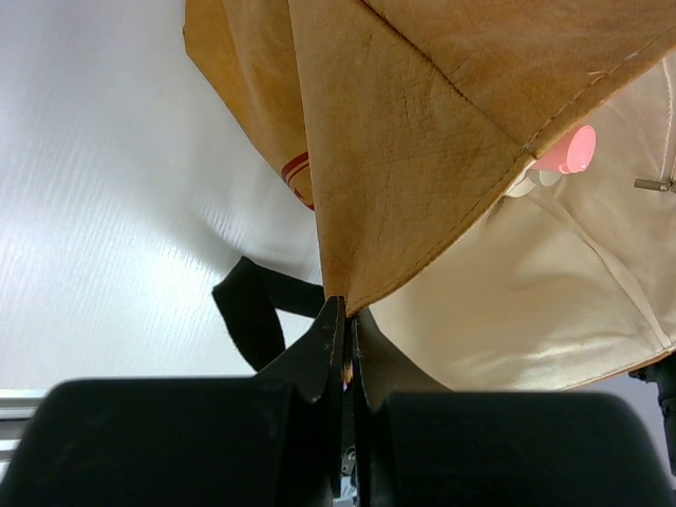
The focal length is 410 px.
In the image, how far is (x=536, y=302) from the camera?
0.31m

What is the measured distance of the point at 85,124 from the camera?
271 mm

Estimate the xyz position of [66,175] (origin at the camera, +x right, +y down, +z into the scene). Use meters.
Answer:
(-0.187, -0.053, 0.275)

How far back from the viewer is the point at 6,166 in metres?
0.26

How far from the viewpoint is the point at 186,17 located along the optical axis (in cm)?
27.3

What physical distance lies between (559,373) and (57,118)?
14.35 inches

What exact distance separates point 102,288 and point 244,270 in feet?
0.35

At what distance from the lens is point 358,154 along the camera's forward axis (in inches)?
5.36

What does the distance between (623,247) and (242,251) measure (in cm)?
30.8

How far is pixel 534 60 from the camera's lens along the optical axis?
94mm

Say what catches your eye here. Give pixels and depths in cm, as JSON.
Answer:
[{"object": "pink cap", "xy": [569, 150], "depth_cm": 23.9}]

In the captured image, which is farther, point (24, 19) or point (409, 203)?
point (24, 19)

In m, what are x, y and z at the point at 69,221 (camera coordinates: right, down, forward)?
(-0.192, -0.023, 0.285)

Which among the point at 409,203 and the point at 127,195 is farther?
the point at 127,195

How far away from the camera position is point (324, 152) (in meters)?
0.15

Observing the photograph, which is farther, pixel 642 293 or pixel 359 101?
pixel 642 293

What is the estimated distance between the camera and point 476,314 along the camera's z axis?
0.30 meters

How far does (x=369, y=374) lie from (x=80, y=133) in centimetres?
28.1
